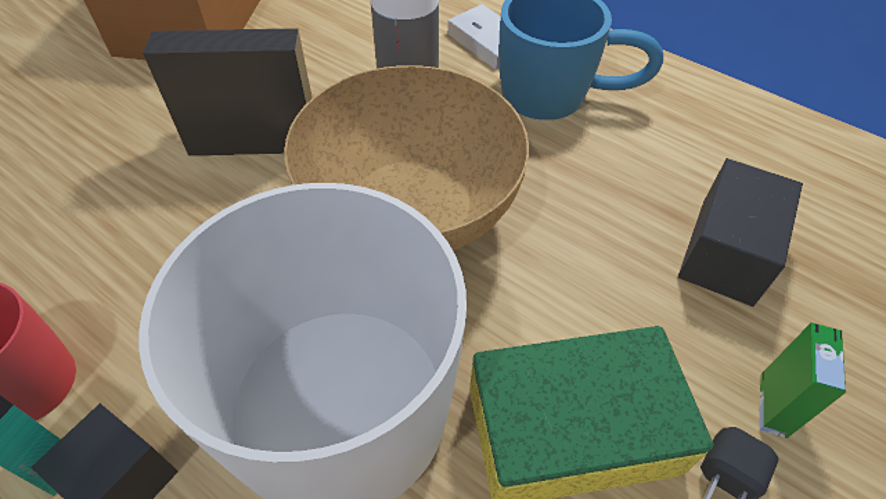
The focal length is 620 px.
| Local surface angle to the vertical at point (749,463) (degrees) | 90° |
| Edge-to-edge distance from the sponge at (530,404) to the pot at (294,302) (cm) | 0.9 cm |
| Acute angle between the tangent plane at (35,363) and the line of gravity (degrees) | 2° |
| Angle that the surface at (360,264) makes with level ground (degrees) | 86° |
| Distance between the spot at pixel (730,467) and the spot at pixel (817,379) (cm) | 5.4 cm |
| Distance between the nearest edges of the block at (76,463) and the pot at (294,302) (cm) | 2.3 cm |
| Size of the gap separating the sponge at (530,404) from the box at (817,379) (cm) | 4.4 cm |
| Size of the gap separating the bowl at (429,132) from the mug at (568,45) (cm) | 4.7 cm |
